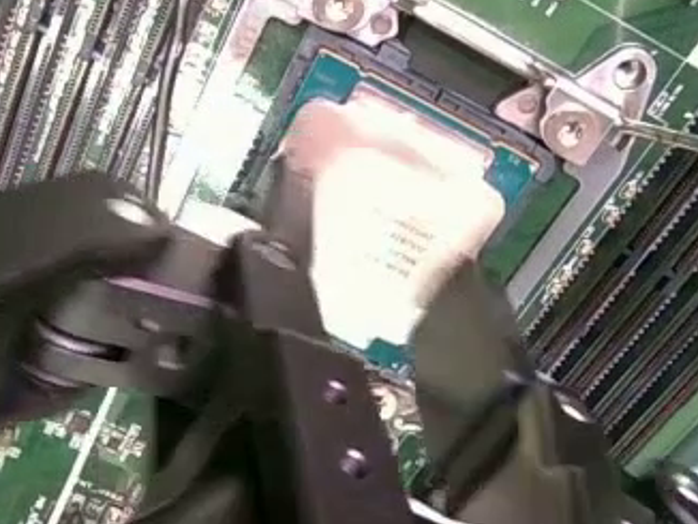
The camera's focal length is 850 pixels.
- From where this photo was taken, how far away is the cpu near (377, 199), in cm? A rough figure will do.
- 16 cm.
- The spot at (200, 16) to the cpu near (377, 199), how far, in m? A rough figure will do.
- 0.05 m.
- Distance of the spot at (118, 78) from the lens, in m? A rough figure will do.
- 0.15 m.
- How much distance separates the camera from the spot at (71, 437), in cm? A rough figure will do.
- 20 cm.
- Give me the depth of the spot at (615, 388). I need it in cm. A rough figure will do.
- 18 cm.
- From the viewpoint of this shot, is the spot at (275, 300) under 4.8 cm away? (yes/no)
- No.
